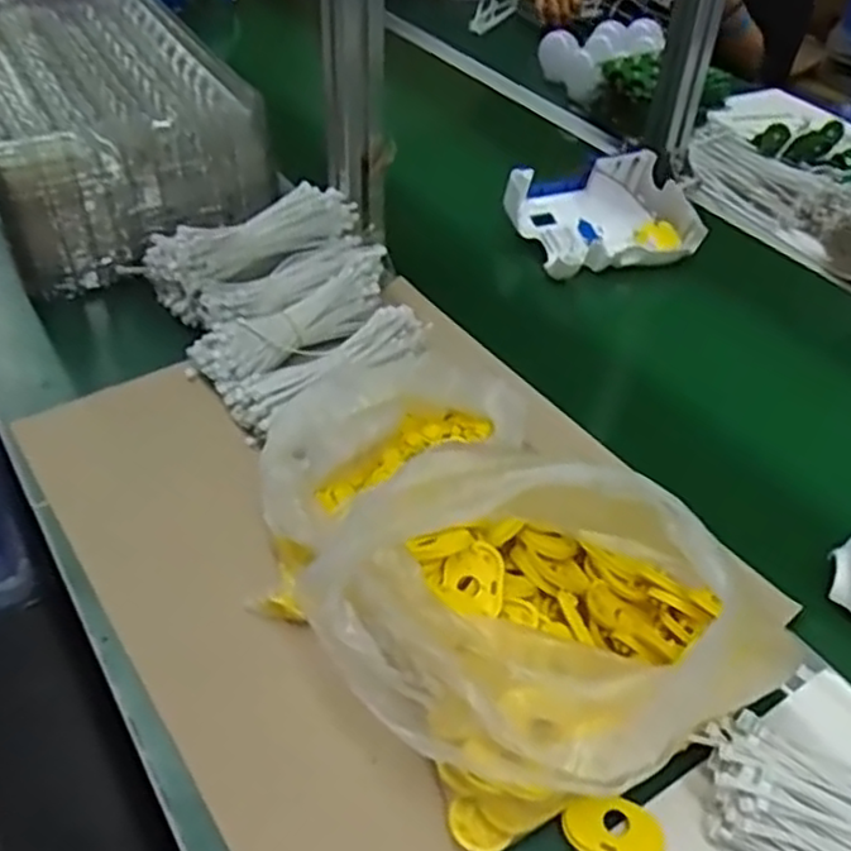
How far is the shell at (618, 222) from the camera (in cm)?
92.2
